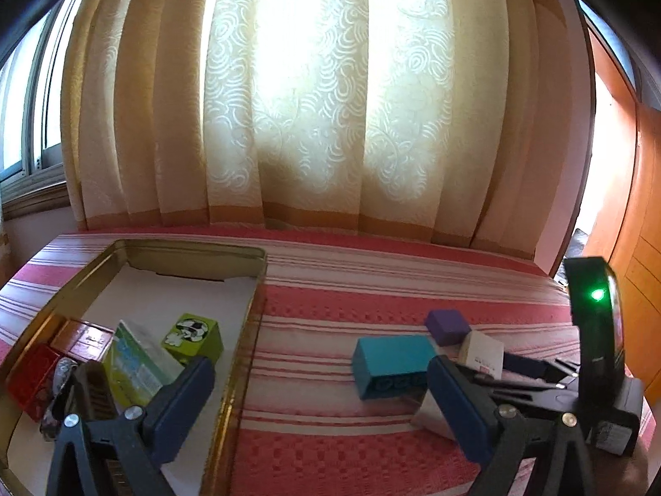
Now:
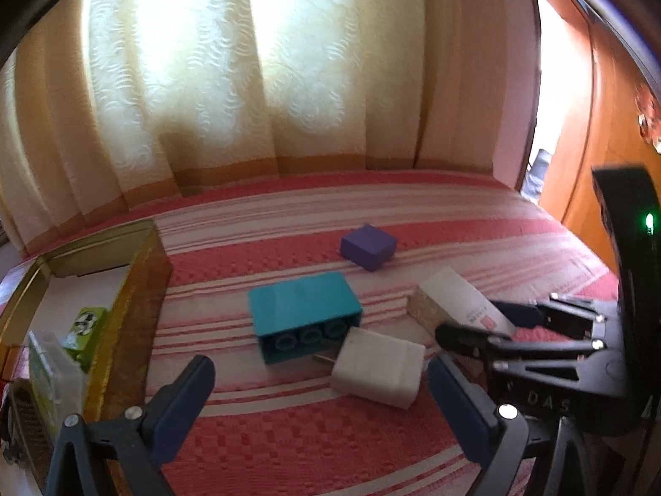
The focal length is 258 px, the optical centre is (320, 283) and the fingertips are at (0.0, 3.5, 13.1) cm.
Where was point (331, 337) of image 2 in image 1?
[415, 384]
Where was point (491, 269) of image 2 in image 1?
[524, 348]
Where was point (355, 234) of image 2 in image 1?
[431, 306]
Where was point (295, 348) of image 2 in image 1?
[388, 389]
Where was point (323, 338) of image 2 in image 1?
[409, 384]
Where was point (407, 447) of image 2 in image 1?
[458, 472]
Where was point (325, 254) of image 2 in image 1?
[403, 317]
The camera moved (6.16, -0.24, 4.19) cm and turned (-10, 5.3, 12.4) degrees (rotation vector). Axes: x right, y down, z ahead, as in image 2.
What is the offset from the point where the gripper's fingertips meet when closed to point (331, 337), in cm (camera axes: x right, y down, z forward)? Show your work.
Same point in image 1: (415, 384)
Lens distortion: too large to triangulate
Depth ≈ 15.1 cm
Right of the camera = (x - centre x) × depth / focal length = (331 - 320) × 15.1 / 258 = 0.6 cm
Down from the camera = (y - centre y) × depth / focal length = (337 - 283) × 15.1 / 258 = 3.2 cm
From the fingertips = (right, down, depth) - fingertips = (0.6, 3.2, 15.1) - (0.0, 3.5, 13.1) = (0.6, -0.3, 2.0) cm
Between the fingers? no
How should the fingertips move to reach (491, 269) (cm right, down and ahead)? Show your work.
Same point in image 1: (524, 348)
Lens distortion: too large to triangulate
Depth ≈ 22.6 cm
Right of the camera ≈ 17.9 cm
Down from the camera ≈ -1.5 cm
From the fingertips = (right, down, depth) - fingertips = (17.9, -1.5, 22.6) - (0.0, 3.5, 13.1) = (17.9, -5.0, 9.5) cm
Between the fingers? no
